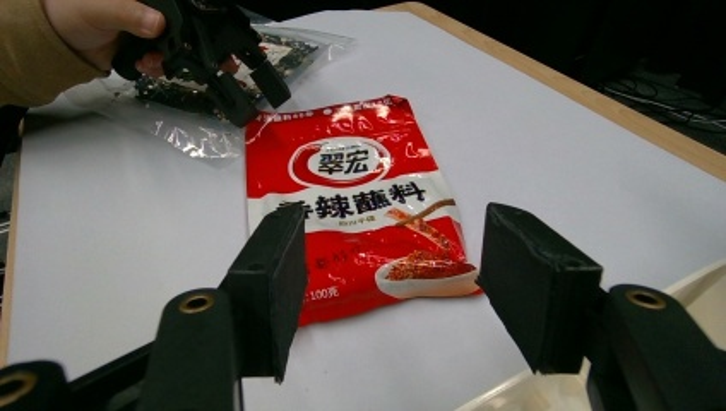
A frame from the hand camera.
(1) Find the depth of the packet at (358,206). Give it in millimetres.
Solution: 277 mm or so.
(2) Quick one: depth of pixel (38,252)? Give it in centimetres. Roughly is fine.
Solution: About 26 cm.
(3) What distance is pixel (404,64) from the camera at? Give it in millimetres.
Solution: The camera is 448 mm from pixel (404,64).
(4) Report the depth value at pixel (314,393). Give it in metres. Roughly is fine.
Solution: It's roughly 0.20 m from the lens.
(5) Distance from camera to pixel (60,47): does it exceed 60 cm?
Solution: no
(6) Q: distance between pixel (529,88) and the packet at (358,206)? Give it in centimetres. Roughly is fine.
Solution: Around 26 cm.
